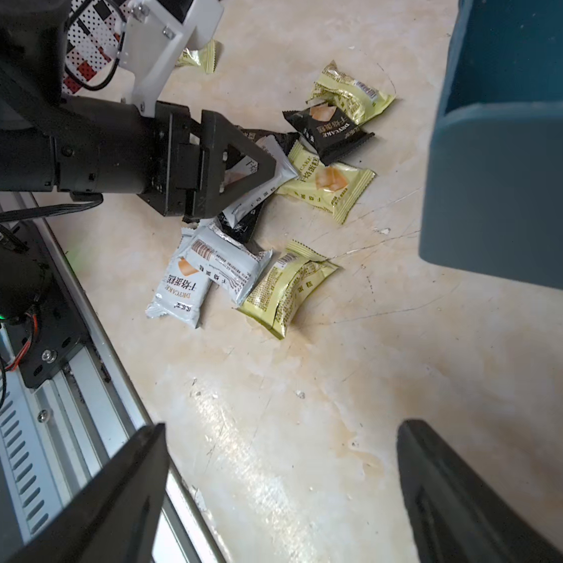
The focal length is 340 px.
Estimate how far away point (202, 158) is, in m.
0.233
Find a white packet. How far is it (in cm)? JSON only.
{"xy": [183, 286], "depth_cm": 30.9}
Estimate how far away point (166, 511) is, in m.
0.251
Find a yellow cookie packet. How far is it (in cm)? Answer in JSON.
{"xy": [362, 102], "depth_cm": 31.9}
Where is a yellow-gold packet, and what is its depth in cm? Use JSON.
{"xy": [203, 60], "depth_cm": 43.6}
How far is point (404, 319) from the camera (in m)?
0.258
